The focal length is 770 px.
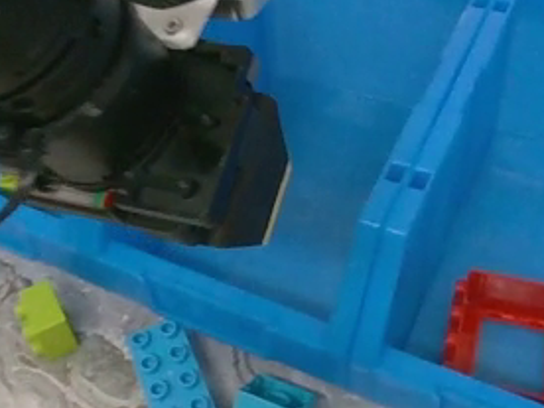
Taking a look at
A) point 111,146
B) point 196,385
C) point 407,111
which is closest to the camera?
point 111,146

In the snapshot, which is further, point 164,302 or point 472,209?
point 472,209

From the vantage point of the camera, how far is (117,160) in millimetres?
234

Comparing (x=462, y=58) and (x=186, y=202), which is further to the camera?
(x=462, y=58)

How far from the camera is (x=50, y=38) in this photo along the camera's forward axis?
18.8 cm

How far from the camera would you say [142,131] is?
0.233 metres

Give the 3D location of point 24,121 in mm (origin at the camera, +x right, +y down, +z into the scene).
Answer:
(-69, -23, 208)

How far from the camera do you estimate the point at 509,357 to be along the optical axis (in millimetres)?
414

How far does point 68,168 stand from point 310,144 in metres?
0.303

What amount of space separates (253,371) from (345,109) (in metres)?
0.205

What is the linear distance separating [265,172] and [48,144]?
0.256 feet

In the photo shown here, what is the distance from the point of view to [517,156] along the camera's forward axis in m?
0.502

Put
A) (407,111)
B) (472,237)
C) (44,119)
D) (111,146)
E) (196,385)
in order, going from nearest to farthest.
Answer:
(44,119) < (111,146) < (196,385) < (472,237) < (407,111)

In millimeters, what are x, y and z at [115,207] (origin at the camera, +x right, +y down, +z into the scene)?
(-52, 1, 252)

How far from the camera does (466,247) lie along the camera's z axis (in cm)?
46.0

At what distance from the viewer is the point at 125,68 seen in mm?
216

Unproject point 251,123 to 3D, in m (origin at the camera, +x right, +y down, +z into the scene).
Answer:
(-0.007, -0.026, 0.247)

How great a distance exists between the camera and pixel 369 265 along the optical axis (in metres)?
0.343

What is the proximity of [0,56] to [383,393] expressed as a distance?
25.1 centimetres

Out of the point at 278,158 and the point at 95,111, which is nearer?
the point at 95,111

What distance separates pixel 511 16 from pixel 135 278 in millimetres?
246

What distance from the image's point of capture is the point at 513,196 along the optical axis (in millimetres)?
484

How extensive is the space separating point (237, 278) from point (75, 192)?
0.210 metres
